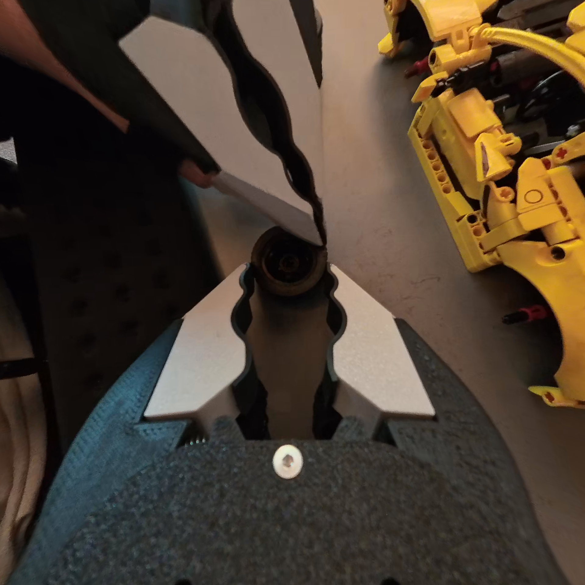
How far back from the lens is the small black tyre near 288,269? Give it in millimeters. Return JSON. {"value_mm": 143}
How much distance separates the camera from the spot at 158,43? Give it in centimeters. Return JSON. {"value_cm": 7.3}
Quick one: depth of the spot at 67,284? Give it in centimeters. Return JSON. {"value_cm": 14.3}
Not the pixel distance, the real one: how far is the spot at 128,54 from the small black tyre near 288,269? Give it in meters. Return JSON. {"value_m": 0.102}
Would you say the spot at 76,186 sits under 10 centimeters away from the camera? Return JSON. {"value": false}
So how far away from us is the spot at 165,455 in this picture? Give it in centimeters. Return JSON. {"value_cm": 5.4}
